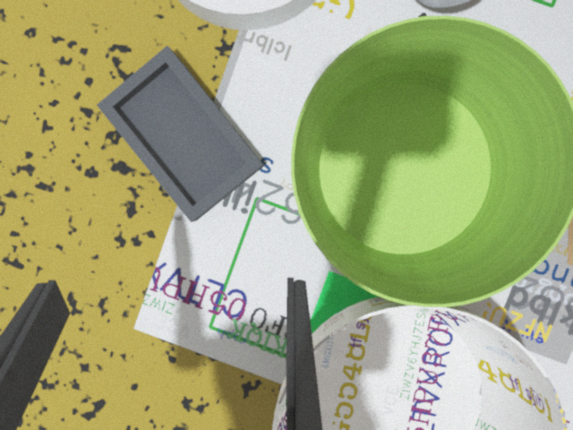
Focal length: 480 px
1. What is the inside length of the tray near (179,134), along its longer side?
65 millimetres.
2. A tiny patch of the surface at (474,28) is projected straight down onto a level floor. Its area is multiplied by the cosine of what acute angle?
85 degrees.
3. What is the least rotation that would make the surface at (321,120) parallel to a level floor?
76 degrees.
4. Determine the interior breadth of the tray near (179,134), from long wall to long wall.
36 millimetres.
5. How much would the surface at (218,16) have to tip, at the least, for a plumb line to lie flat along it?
0 degrees.
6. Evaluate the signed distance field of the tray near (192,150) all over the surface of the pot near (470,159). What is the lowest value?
24 millimetres.
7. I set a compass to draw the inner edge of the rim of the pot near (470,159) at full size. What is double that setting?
113 millimetres.
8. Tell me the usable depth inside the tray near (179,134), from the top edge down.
8 millimetres.
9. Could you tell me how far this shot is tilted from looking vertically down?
4 degrees.
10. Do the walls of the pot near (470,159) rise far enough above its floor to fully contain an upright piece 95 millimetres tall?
No.
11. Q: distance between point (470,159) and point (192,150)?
146 millimetres.
